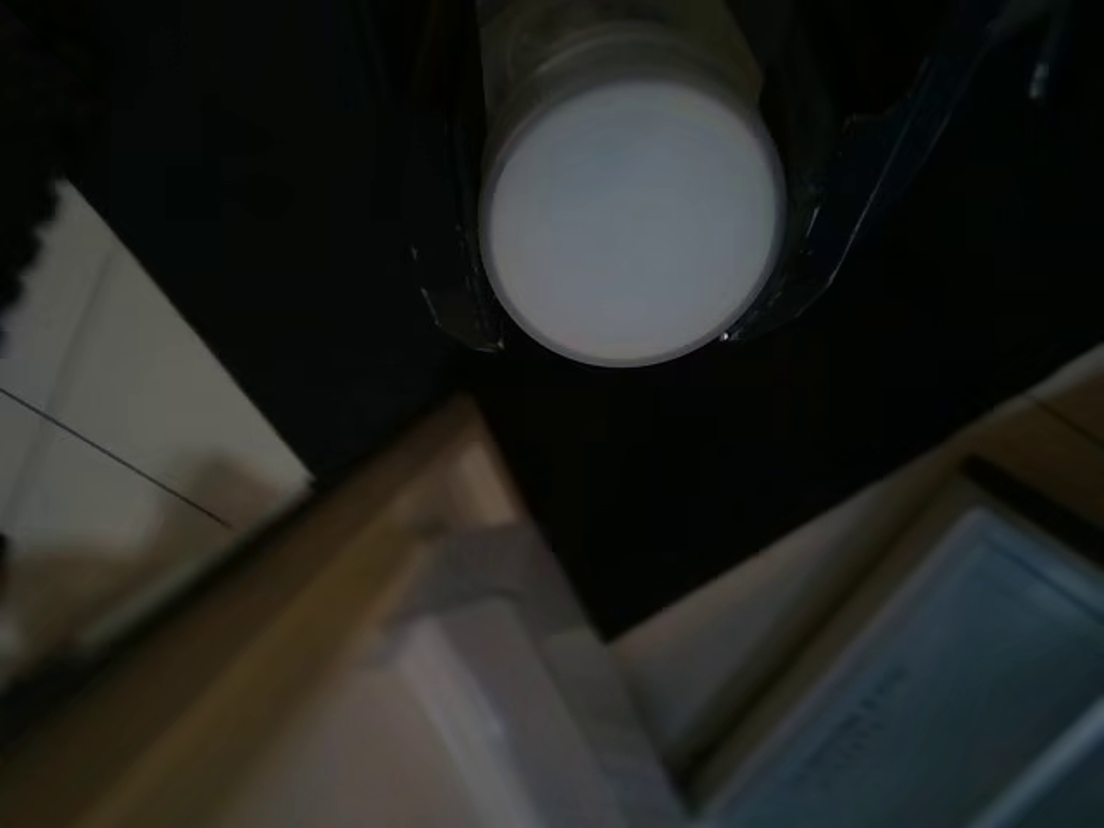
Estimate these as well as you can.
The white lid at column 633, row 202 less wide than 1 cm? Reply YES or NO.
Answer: NO
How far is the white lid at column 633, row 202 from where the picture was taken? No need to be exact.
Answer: 7 cm
